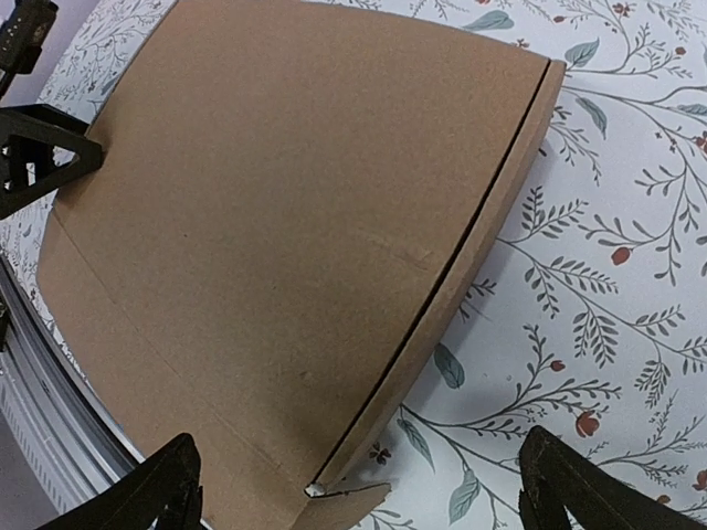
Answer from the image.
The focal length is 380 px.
[request] Which is farther from the spot the photo was taken from, the point at (293,72) or the point at (467,186)? Return JSON.
[reply] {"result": "point at (293,72)"}
[request] Pick the nearer of the point at (528,486) and the point at (463,266). Return JSON.
[reply] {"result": "point at (528,486)"}
[request] Along the viewing direction, how far away is the point at (298,391)? Report lengths in mm. A rough figure will do. Return JSON.
[reply] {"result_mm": 123}
